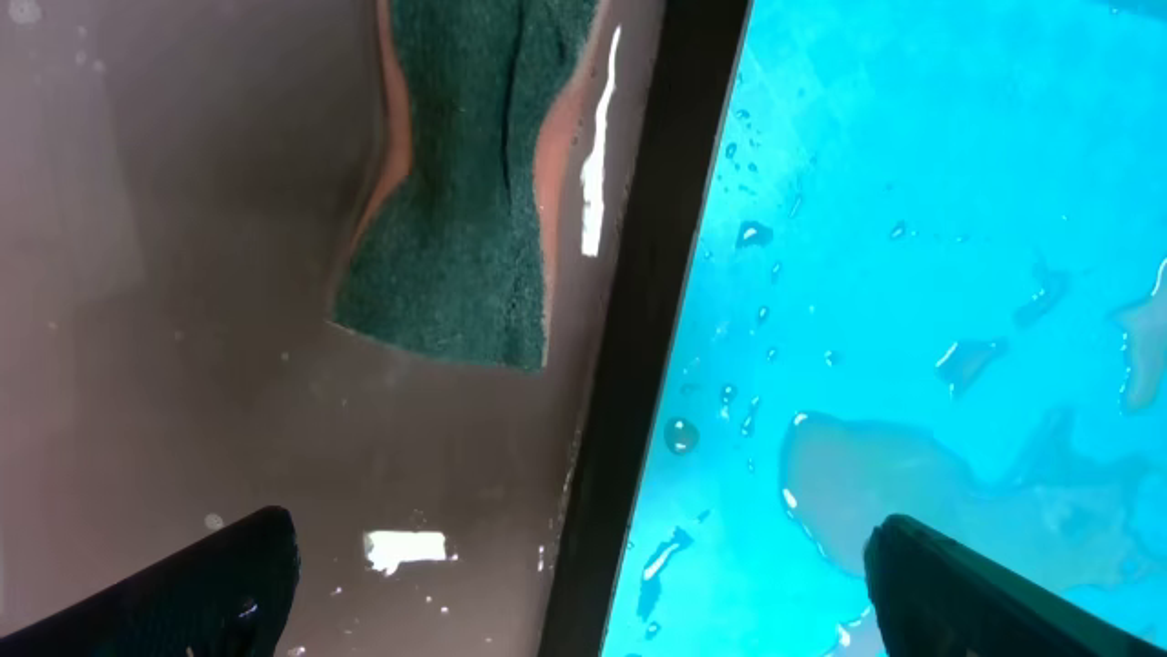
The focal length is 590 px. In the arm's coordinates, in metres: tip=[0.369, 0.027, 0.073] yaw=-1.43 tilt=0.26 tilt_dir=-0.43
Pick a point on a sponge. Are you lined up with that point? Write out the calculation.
Sponge: pixel (440, 292)
Going straight down, the gripper lands at: (544, 384)
Error right in the picture ≈ -0.025 m
Error up in the picture ≈ 0.032 m
Picture right, in the arm's axes = (cos(yaw), sin(yaw)) = (cos(-1.43), sin(-1.43)) = (0.140, -0.990)
Picture up, in the arm's axes = (-sin(yaw), cos(yaw)) = (0.990, 0.140)
Move = error right × picture right + error up × picture up = -0.025 × (0.140, -0.990) + 0.032 × (0.990, 0.140) = (0.028, 0.029) m
Goal = tip + move = (0.369, 0.027) + (0.028, 0.029) = (0.397, 0.056) m
Distance to move = √(0.028² + 0.029²) = 0.040 m
Lined up (within 0.02 m)? 0.040 ≥ 0.02, so no
